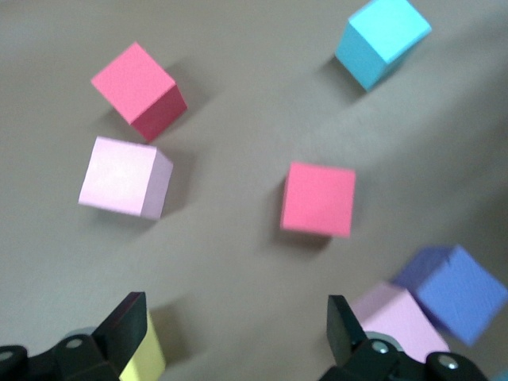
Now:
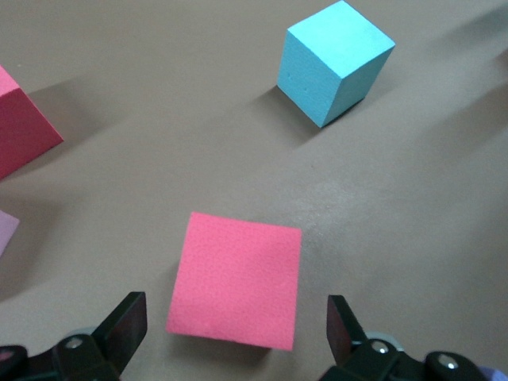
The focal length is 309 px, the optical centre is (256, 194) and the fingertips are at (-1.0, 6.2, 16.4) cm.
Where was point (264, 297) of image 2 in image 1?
[333, 209]
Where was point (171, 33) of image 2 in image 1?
[249, 11]
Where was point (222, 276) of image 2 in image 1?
[310, 199]
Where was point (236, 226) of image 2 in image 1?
[318, 170]
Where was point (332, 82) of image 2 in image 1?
[379, 63]
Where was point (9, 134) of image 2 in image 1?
[165, 111]
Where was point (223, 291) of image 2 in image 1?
[311, 207]
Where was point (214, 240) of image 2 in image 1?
[305, 178]
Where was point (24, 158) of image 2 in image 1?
[166, 123]
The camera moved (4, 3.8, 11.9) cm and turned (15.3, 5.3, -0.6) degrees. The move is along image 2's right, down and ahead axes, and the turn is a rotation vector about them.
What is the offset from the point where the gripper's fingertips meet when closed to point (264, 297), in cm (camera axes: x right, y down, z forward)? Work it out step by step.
Match in image 1: (333, 209)
Lens distortion: small
With the camera's turn undone = (333, 209) rotated by (-15.3, -5.3, 0.6) degrees = (306, 295)
Disparity in x = 306 − 264 = 42 px
Pixels from centre = 306 − 256 = 50 px
Depth = (focal length × move right − pixels from centre × move ahead) / disparity = (309 × 4 − 50 × 11.9) / 42 = (1236 − 595) / 42 = 641 / 42 = 15.3 cm
Right of the camera = (x − centre x) × depth / focal length = (264 − 256) × 15.3 / 309 = 0.4 cm
Down from the camera = (y − centre y) × depth / focal length = (297 − 194) × 15.3 / 309 = 5.1 cm
From the fingertips = (right, down, depth) − fingertips = (0.4, 5.1, 15.3) − (-1.0, 6.2, 16.4) = (1.4, -1.1, -1.1) cm
Would the fingertips close on that exact spot? maybe
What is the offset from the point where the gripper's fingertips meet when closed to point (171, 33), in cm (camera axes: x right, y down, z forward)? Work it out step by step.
Match in image 1: (249, 11)
Lens distortion: small
With the camera's turn undone = (249, 11) rotated by (-15.3, -5.3, 0.6) degrees = (224, 108)
Disparity in y = 108 − 33 = 75 px
Pixels from centre = 108 − 194 = -86 px
Depth = (focal length × move down − pixels from centre × move ahead) / disparity = (309 × 3.8 − (-86) × 11.9) / 75 = (1174.2 − (-1023.4)) / 75 = 2197.6 / 75 = 29.3 cm
Right of the camera ≈ -8.2 cm
Down from the camera ≈ -15.4 cm
From the fingertips = (right, down, depth) − fingertips = (-8.2, -15.4, 29.3) − (-1.0, 6.2, 16.4) = (-7.2, -21.6, 12.9) cm
Would the fingertips close on that exact spot? no
